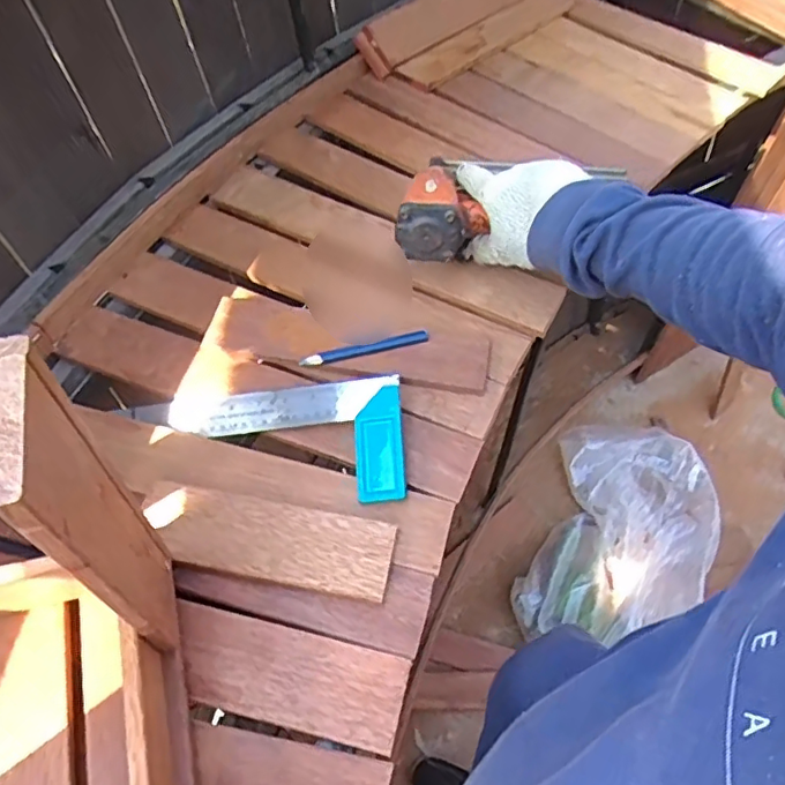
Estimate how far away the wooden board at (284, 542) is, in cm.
52.0
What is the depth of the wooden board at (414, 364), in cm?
63.5
